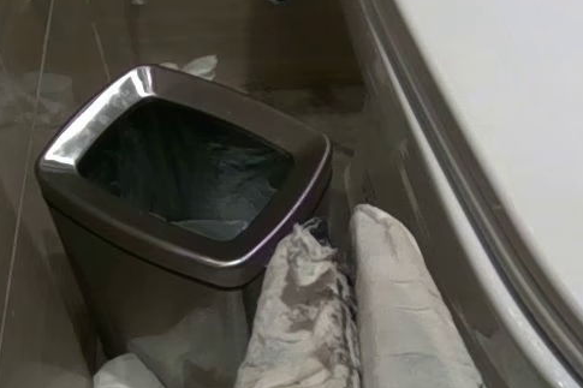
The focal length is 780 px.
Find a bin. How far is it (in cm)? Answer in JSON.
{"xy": [182, 171], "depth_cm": 72.9}
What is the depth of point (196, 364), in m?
0.699
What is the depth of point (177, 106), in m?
0.686
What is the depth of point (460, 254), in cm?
43.8
